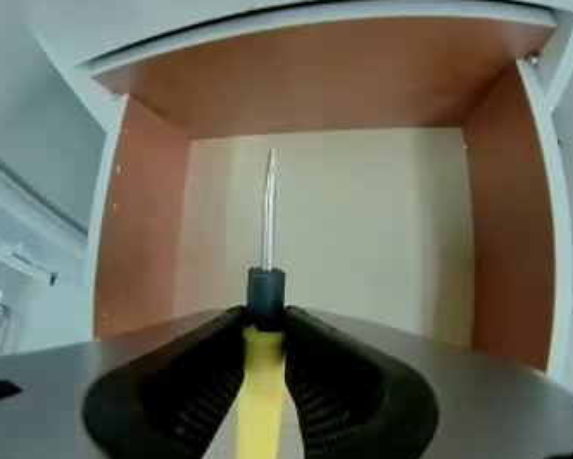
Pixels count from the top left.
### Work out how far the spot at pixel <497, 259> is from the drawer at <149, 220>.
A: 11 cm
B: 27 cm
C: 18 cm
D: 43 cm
B

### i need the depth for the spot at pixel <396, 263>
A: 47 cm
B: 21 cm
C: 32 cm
B

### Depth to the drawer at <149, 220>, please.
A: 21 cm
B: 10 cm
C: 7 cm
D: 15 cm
A

